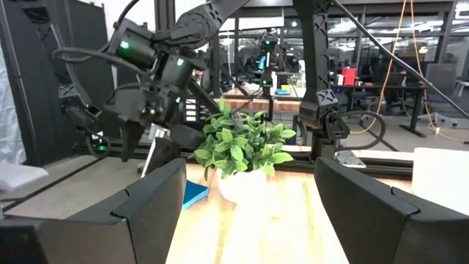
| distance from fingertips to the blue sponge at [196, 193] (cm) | 33 |
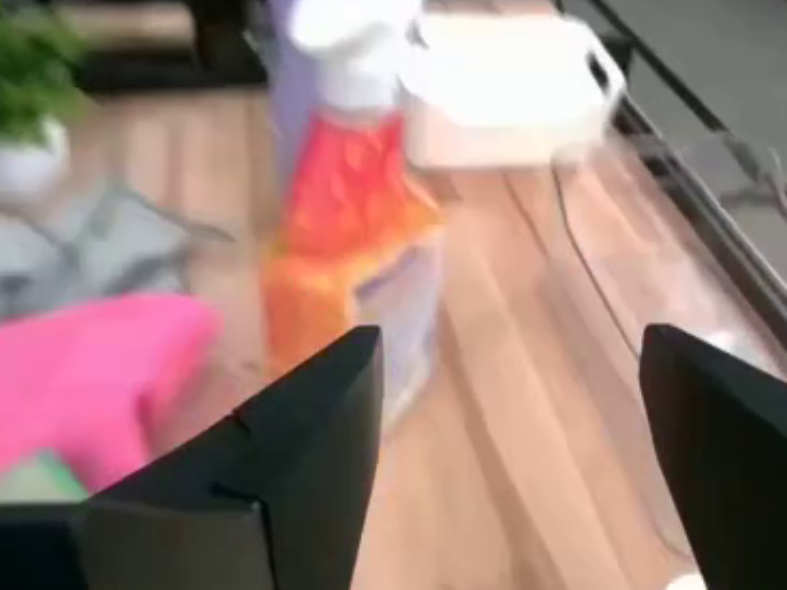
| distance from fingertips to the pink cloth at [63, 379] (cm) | 34 |
